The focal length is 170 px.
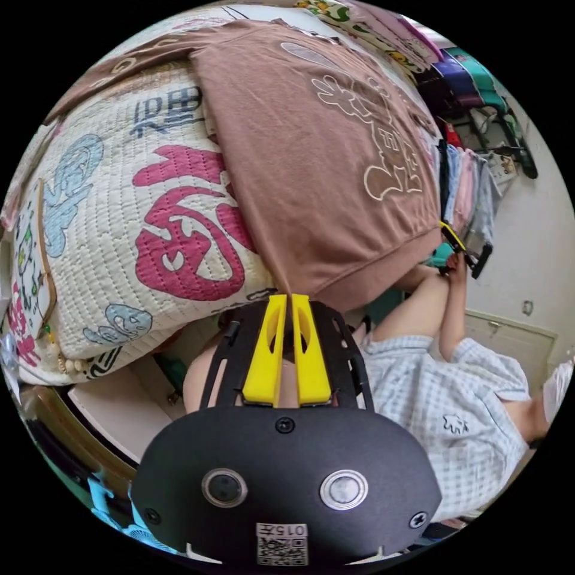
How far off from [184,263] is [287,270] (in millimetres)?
123

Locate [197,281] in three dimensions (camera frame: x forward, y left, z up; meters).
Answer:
(0.172, 0.104, 0.013)

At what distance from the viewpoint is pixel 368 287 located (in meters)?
0.29

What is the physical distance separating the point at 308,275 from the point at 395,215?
25.9 centimetres

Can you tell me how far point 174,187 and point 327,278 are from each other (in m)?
0.23

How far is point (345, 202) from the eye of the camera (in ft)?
0.77

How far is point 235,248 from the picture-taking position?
0.19 m

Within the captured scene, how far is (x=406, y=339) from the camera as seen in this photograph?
0.57 m

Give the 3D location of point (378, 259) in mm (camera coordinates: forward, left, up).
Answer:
(284, -163, 63)

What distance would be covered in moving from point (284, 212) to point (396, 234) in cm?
25.9

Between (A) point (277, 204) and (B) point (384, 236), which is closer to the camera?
(A) point (277, 204)

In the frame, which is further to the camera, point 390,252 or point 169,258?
point 390,252

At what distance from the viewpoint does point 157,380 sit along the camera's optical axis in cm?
47.4

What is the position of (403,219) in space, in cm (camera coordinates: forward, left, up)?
(31.7, -26.3, 17.2)

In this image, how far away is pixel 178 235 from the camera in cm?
14.8

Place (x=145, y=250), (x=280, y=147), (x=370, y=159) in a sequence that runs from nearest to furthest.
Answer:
(x=145, y=250)
(x=280, y=147)
(x=370, y=159)

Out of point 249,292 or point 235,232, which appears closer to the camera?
point 235,232

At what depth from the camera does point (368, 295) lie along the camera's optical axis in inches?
11.41

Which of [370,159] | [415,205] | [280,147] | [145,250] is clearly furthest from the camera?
[415,205]

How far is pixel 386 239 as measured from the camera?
0.949 feet

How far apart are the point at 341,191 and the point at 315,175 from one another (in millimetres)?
49

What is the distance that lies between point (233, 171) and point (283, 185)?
64 millimetres

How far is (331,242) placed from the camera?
0.23 m
